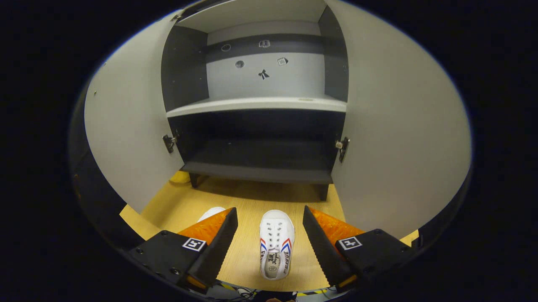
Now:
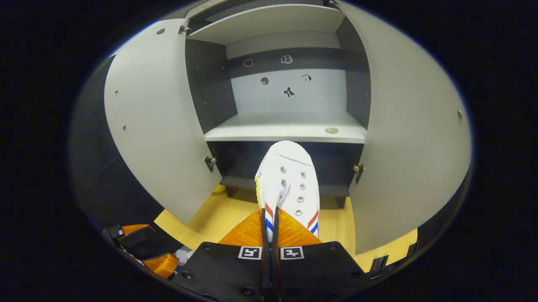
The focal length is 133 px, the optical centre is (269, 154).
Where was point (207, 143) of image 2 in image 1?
[169, 120]
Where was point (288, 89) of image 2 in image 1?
[263, 71]
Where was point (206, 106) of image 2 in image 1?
[175, 84]
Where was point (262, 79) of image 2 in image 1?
[237, 63]
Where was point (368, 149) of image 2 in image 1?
[351, 119]
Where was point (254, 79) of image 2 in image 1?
[229, 62]
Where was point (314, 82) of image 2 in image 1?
[291, 65]
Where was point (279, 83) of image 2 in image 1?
[254, 66]
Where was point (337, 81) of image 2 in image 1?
[315, 64]
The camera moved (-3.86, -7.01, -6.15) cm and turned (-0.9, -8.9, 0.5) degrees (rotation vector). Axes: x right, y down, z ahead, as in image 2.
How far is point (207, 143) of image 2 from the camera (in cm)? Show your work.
Match in image 1: (169, 120)
Lens distortion: too large to triangulate
Depth ≈ 40.0 cm
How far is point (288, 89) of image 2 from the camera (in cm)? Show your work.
Match in image 1: (263, 71)
Lens distortion: too large to triangulate
Depth ≈ 47.6 cm
